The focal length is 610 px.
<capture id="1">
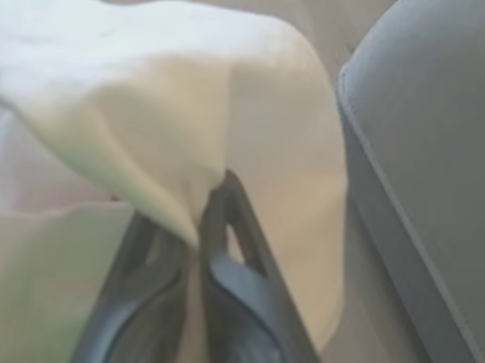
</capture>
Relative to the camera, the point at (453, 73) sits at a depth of 56.7 cm.
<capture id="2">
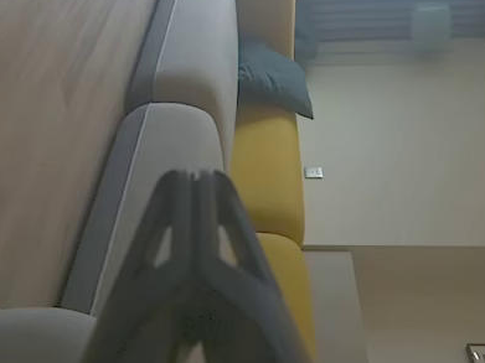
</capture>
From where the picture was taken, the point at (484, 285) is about 305.0 cm away.
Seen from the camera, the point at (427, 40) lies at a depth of 400.5 cm.
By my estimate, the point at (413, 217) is 291.2 cm from the camera.
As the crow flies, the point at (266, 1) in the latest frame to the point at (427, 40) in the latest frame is 149.5 cm.
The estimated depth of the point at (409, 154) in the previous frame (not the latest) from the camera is 61.4 cm.
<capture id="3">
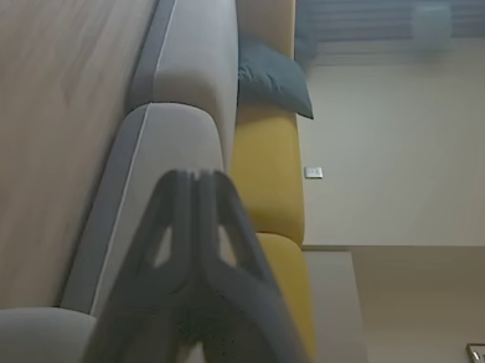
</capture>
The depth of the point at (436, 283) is 298.2 cm.
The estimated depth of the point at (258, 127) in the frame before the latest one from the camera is 275.9 cm.
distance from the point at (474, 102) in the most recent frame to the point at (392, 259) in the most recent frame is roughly 145.4 cm
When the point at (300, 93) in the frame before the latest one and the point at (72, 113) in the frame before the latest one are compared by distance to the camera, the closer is the point at (72, 113) in the frame before the latest one.
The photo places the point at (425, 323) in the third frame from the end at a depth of 63.8 cm.
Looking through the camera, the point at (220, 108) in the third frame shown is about 211.9 cm away.
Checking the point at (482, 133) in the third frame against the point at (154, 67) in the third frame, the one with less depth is the point at (154, 67) in the third frame.
